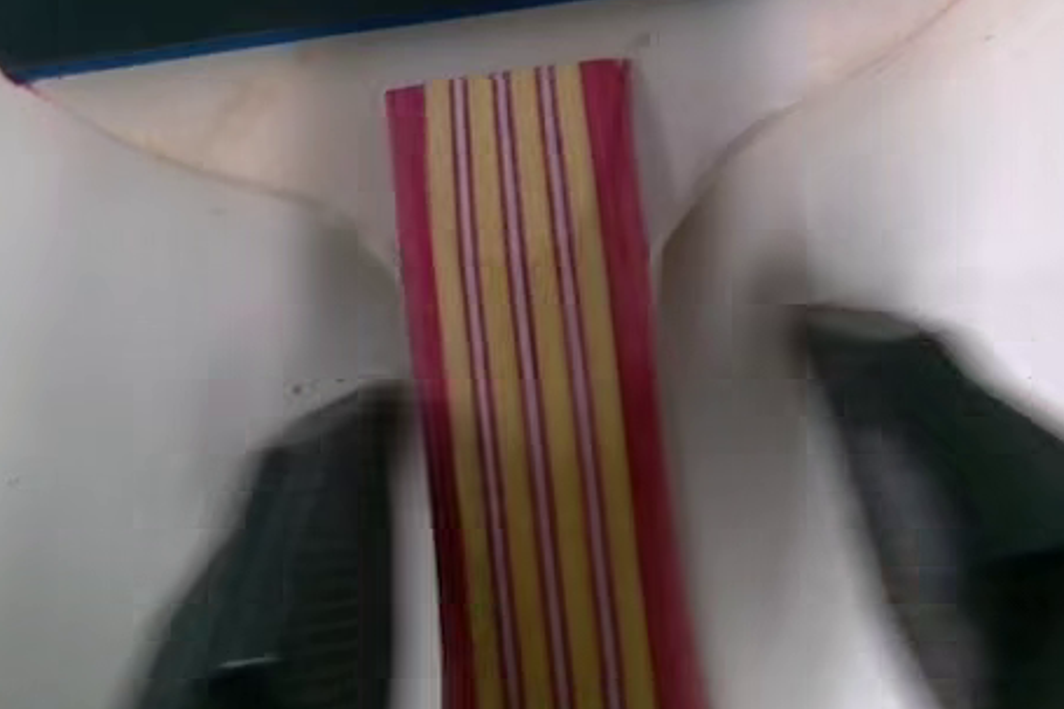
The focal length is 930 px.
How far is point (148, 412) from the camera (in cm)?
11.8
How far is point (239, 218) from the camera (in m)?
0.118
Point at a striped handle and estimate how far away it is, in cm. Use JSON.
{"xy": [515, 171], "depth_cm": 9.5}
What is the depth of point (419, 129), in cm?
9.7
